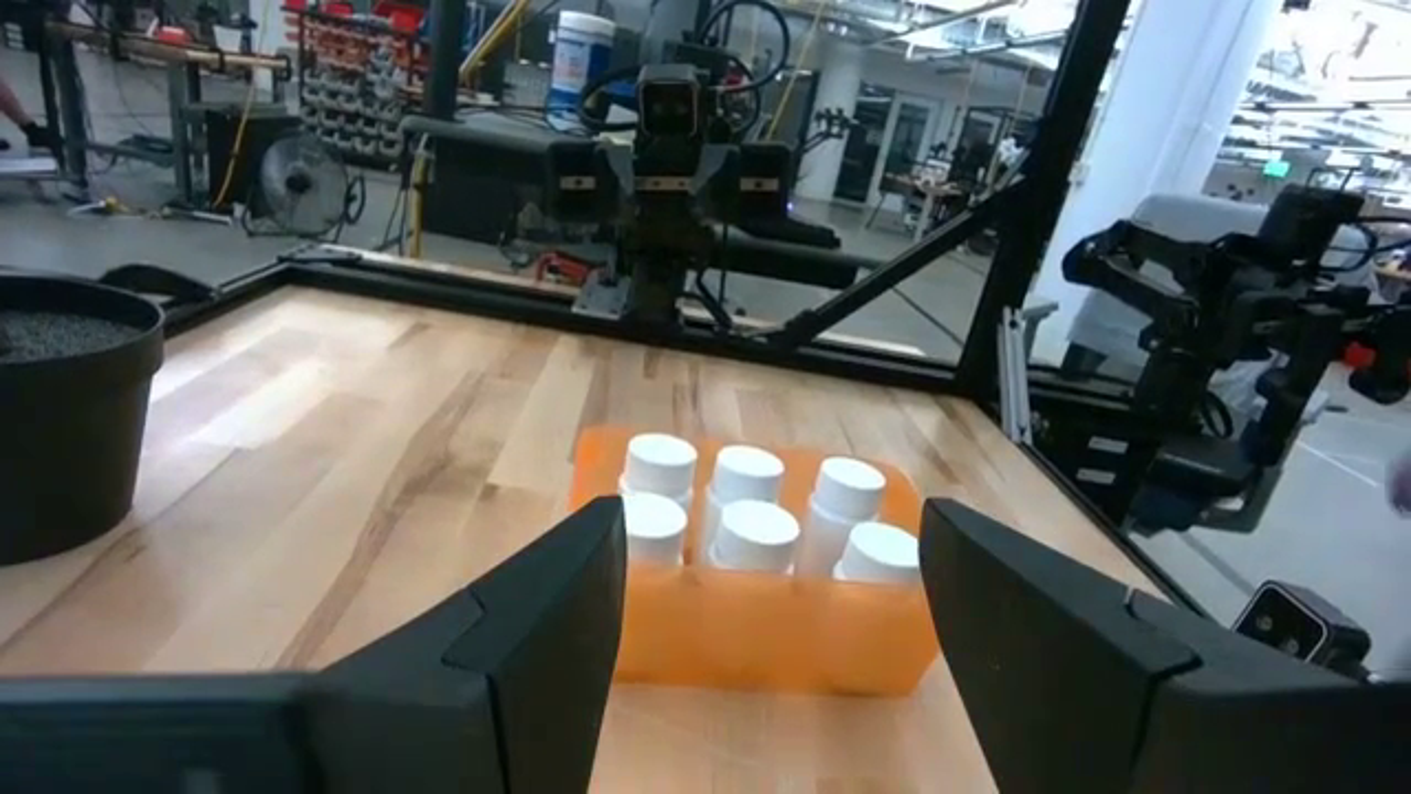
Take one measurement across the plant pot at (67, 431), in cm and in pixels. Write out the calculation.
Physical size ≈ 13.0 cm
Edges: (82, 281), (82, 543)
Size in the image = 543 - 281 = 262 px
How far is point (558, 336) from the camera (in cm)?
73.6
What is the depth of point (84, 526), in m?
0.328
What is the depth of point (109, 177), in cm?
348.2
